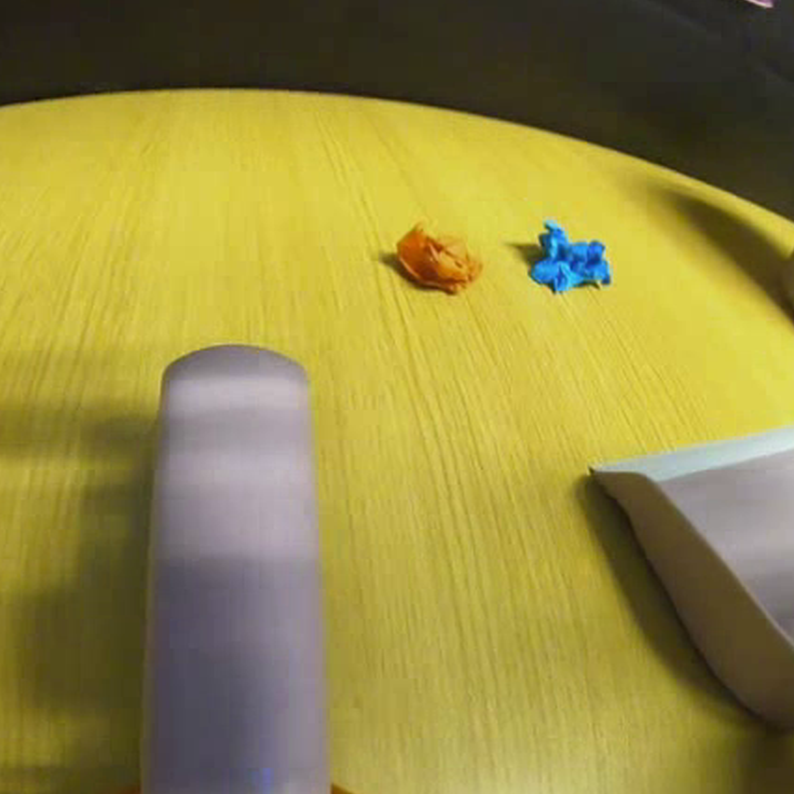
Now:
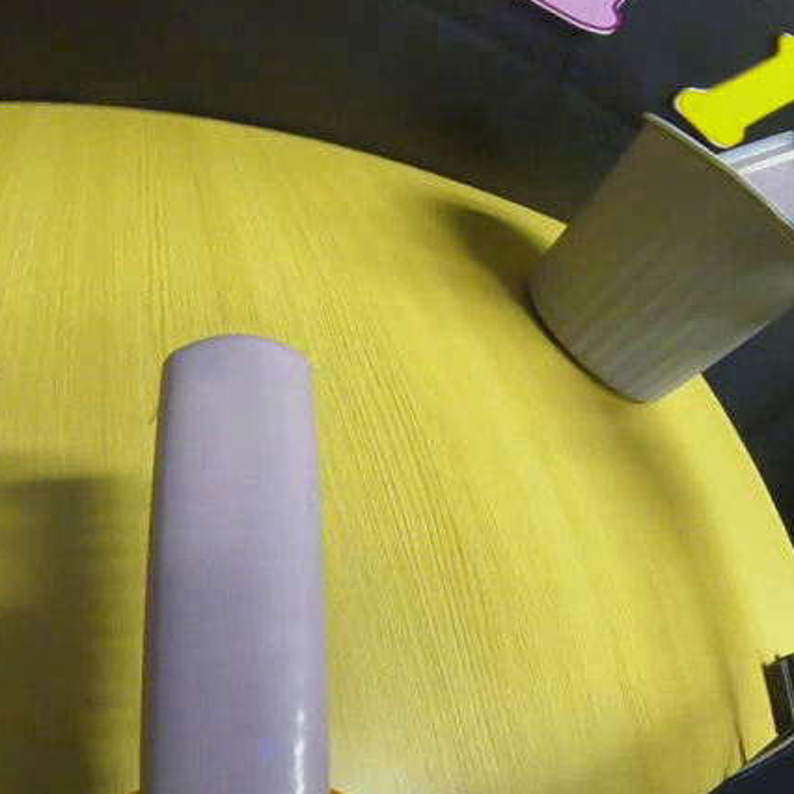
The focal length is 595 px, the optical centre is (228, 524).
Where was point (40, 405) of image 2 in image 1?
hidden
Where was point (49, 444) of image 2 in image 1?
hidden
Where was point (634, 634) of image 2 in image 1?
out of view
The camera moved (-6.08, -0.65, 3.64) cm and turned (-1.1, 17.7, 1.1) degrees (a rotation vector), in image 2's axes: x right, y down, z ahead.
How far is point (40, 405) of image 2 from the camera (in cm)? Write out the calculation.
Same point in image 1: hidden, so can't triangulate
Depth by eye ≈ 24.1 cm
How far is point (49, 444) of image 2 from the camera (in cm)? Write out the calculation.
Same point in image 1: hidden, so can't triangulate
Depth by eye ≈ 23.5 cm
